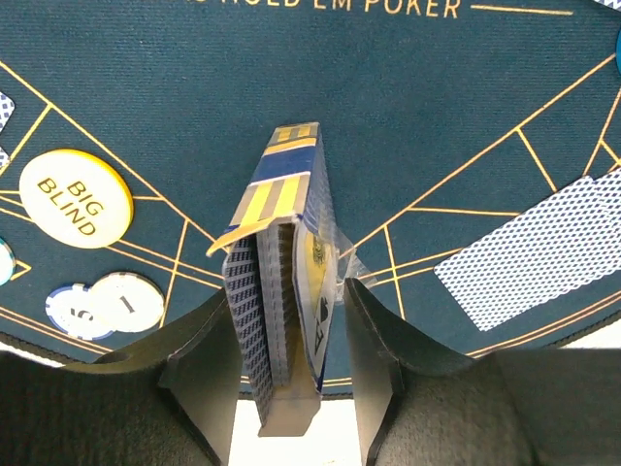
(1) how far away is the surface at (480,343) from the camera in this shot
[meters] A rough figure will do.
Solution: 0.24 meters
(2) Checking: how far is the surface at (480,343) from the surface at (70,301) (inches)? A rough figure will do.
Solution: 10 inches
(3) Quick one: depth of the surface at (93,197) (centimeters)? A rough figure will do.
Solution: 18 centimeters
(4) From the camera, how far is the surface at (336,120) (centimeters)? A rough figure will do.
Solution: 17 centimeters
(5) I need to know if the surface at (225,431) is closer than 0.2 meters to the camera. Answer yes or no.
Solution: yes
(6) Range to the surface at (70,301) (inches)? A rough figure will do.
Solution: 8 inches
